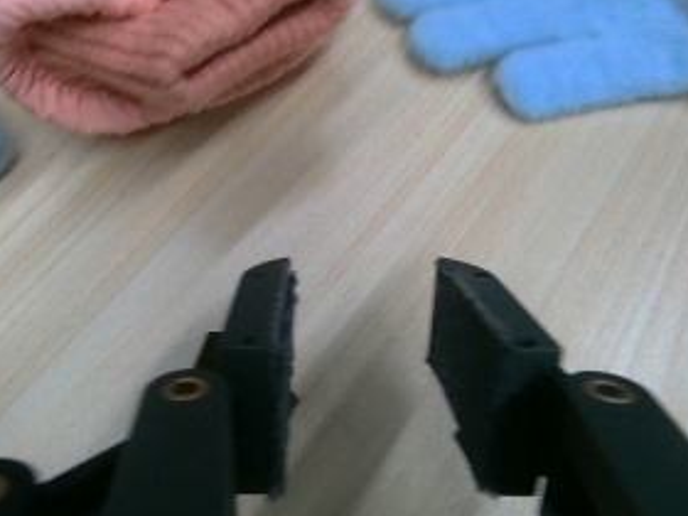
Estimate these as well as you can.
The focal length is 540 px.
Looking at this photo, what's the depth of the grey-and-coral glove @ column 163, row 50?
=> 103 millimeters
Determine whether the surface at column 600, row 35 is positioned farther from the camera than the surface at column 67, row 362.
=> Yep
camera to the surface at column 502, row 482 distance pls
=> 78 millimeters
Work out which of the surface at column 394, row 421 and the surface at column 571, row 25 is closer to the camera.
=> The surface at column 394, row 421
